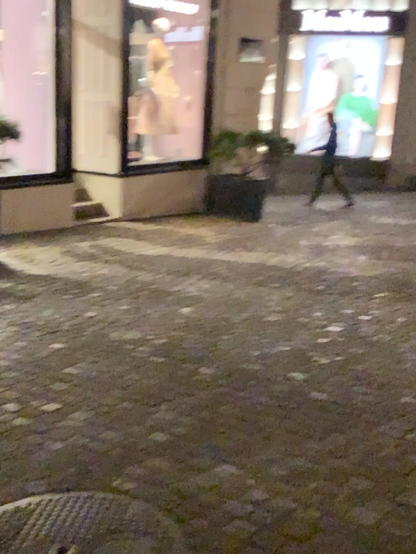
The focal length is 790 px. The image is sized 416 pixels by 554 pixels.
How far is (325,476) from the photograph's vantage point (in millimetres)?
2716

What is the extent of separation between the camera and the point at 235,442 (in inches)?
117

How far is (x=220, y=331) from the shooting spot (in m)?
4.42

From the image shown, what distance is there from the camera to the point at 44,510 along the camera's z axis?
242cm

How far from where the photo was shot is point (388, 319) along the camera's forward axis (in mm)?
4736

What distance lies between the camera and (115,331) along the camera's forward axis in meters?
4.37

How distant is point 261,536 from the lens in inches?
90.4

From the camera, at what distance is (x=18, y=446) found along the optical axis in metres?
2.88

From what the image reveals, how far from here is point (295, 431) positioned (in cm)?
310

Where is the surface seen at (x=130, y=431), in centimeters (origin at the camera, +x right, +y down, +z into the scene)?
(-30, 61, 305)

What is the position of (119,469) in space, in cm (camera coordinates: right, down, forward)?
(-31, 67, 272)
